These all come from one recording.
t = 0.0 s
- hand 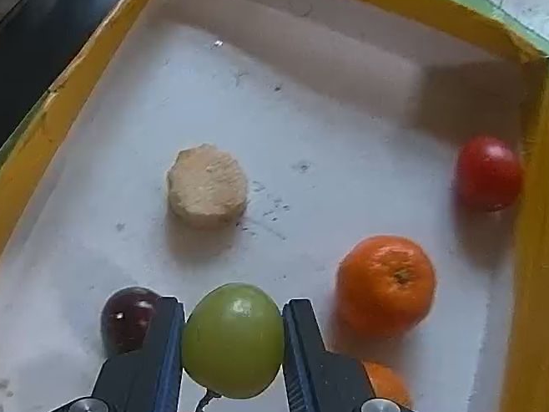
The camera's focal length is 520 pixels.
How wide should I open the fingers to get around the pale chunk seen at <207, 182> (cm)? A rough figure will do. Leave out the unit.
3
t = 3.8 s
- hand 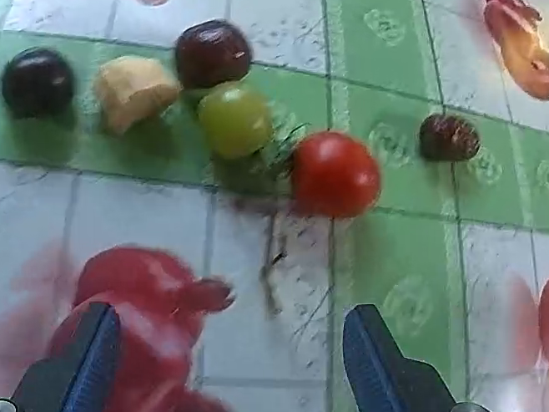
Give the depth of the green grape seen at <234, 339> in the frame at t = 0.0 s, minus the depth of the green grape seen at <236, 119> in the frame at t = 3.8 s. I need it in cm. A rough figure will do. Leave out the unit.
-7
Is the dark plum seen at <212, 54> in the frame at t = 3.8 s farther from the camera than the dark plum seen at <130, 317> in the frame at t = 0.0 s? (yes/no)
yes
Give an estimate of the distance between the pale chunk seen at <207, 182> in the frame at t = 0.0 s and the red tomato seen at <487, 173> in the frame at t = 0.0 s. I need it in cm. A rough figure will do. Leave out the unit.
11
